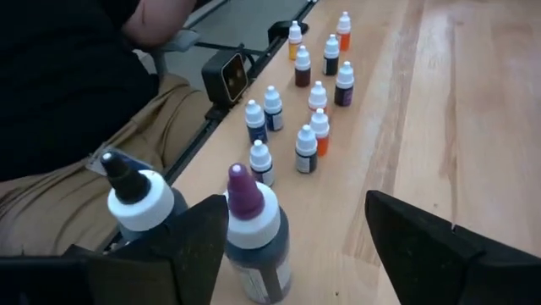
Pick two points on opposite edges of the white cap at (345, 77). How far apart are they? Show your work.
Real span ≈ 2.6 cm
Edge pixels: (345, 62), (345, 88)
Apparent span = 88 - 62 = 26 px
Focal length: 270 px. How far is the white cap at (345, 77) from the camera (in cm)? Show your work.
Depth = focal length * real span / apparent span = 270 * 2.6 / 26 = 27.0 cm
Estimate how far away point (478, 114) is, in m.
0.278
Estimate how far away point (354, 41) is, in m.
0.400
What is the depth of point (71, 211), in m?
0.473
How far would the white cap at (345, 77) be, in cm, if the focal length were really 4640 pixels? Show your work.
Depth = focal length * real span / apparent span = 4640 * 2.6 / 26 = 464.0 cm
